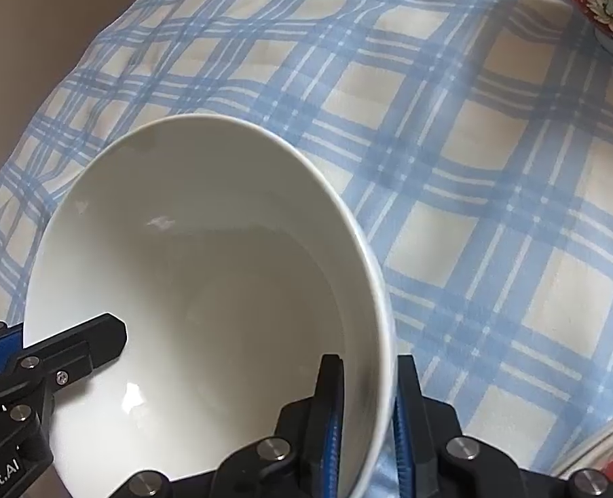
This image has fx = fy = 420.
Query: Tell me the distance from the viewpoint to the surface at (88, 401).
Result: I'd estimate 13.7 cm.
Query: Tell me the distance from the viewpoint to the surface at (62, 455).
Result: I'd estimate 11.6 cm.
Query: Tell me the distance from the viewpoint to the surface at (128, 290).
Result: I'd estimate 15.5 cm.
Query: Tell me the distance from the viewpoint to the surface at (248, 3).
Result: I'd estimate 23.4 cm.
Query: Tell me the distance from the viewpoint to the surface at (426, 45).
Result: I'd estimate 17.2 cm.
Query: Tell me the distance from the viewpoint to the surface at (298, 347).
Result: I'd estimate 14.5 cm.
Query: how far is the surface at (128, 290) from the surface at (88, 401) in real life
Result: That's roughly 4.7 cm.
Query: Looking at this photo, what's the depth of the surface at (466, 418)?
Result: It's roughly 11.9 cm from the lens.
